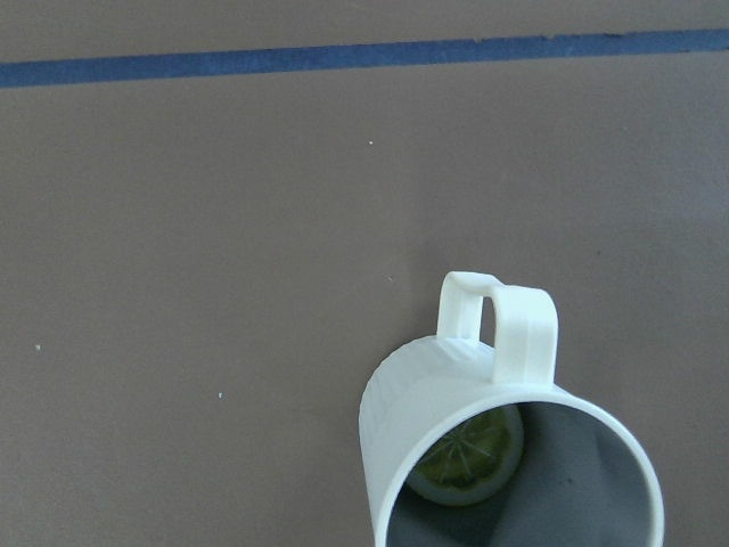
Q1. I'd like the distance from the camera to the lemon at 468,454. Use mm.
A1. about 224 millimetres

Q2. If I'm looking through this camera, how far away is pixel 568,54? Use mm.
A2. about 232 millimetres

Q3. Depth to pixel 531,19, please. Use mm.
A3. about 229 millimetres

Q4. How far away from the viewer does pixel 609,302 sit? Use mm.
A4. about 242 millimetres

Q5. Can you tell how far pixel 107,470 is from the camera? Use mm.
A5. about 228 millimetres

Q6. Give me the depth of pixel 694,145. Use mm.
A6. about 240 millimetres

Q7. How far apart are pixel 568,54 and the lemon at 468,454 in real space, point to point? Use mm.
A7. about 179 millimetres

Q8. Say the depth of pixel 59,496. Use mm.
A8. about 227 millimetres

